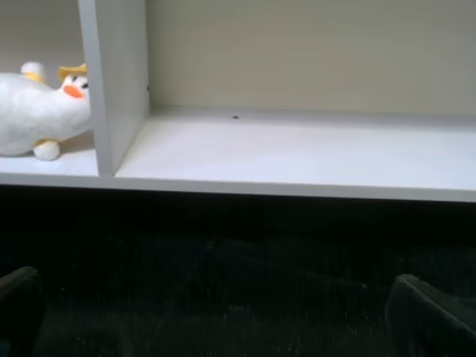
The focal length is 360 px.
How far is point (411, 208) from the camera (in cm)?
45.3
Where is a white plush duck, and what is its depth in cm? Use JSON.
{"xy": [30, 116], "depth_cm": 32.2}
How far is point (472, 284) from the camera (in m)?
0.339
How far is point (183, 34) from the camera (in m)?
0.446
